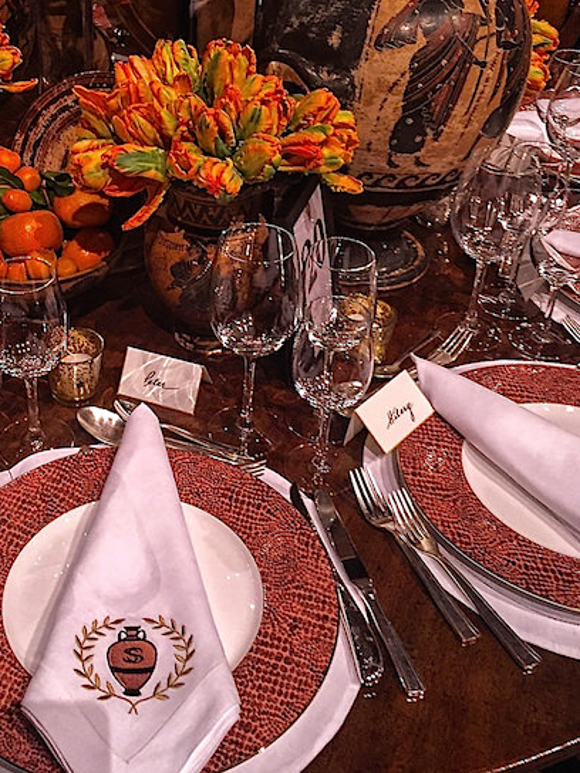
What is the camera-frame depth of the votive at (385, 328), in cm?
107.9
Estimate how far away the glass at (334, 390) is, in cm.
89.0
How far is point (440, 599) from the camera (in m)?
0.837
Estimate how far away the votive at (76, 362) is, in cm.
100.5
